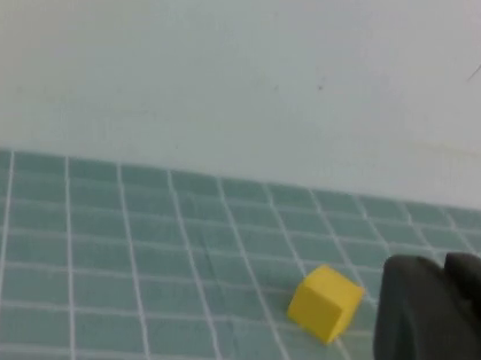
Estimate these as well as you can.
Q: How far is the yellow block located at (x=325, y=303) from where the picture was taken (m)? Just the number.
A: 0.494
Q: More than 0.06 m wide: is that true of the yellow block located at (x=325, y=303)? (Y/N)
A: N.
